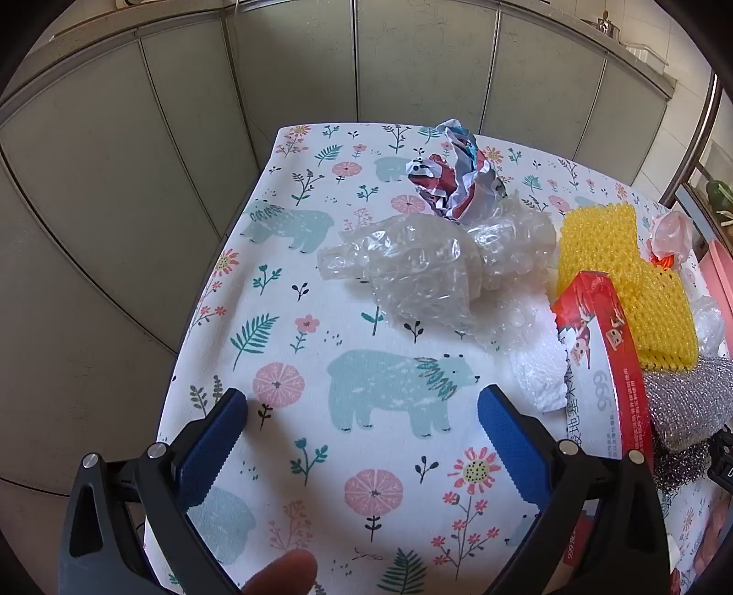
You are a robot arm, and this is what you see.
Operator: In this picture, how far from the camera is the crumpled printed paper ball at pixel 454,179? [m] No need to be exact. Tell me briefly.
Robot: Close to 0.13 m.
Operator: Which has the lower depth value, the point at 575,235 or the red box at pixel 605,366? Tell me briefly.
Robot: The red box at pixel 605,366, it seems.
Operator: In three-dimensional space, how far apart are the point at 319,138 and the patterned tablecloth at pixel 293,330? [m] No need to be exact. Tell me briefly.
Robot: Straight line: 0.19 m.
